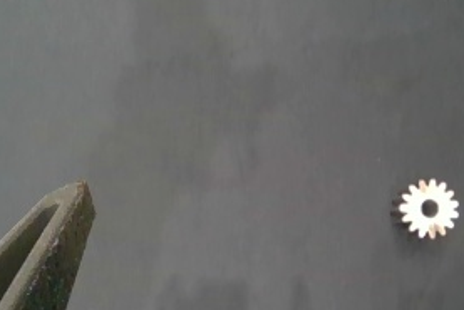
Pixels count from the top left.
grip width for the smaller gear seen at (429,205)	4.4 centimetres
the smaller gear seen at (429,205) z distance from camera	46.7 centimetres
